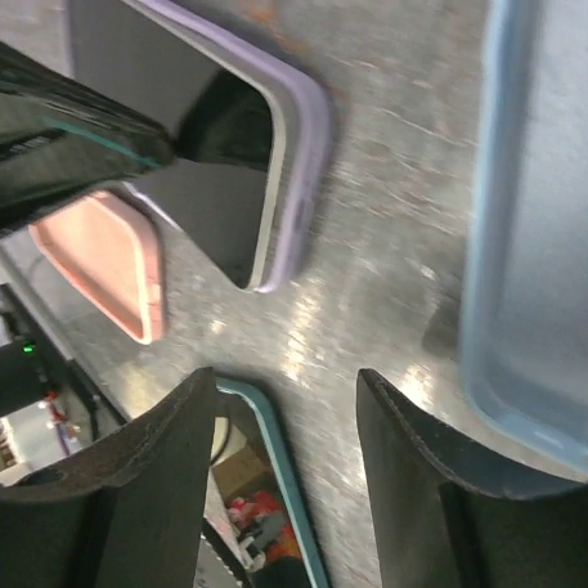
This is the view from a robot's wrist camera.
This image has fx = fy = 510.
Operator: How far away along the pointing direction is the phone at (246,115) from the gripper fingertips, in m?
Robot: 0.063 m
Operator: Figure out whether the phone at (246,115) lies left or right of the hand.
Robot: Left
